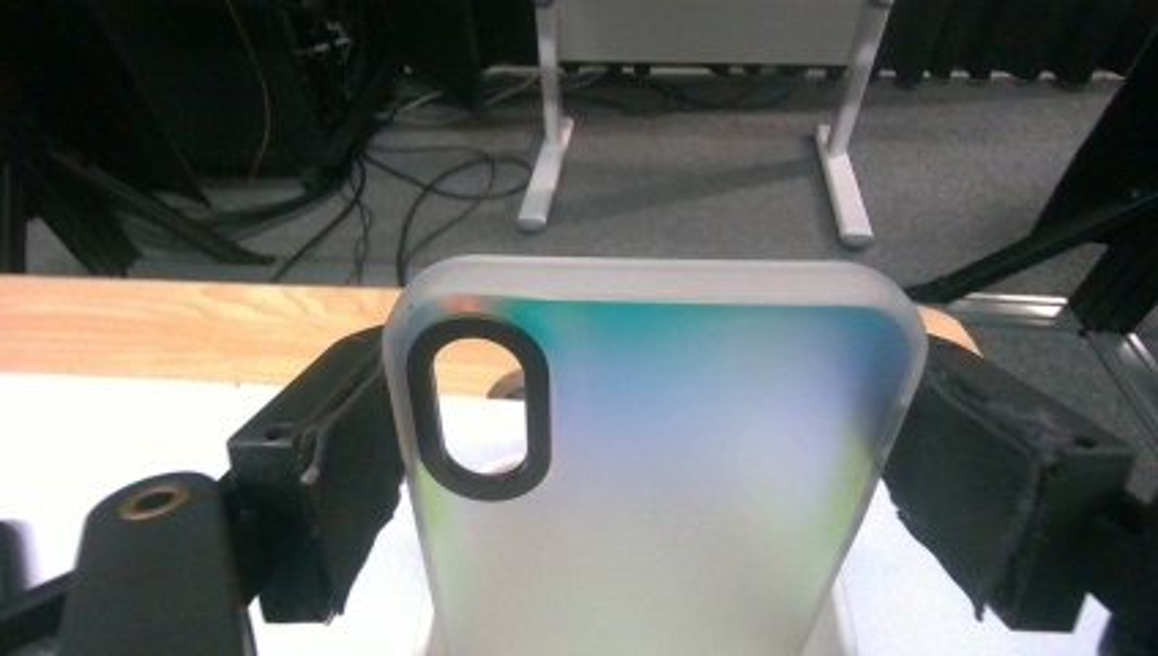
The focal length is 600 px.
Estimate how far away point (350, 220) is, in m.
1.483
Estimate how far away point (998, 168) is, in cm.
152.1
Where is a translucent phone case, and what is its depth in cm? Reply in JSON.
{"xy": [656, 452], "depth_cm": 7.6}
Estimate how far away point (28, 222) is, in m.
1.277
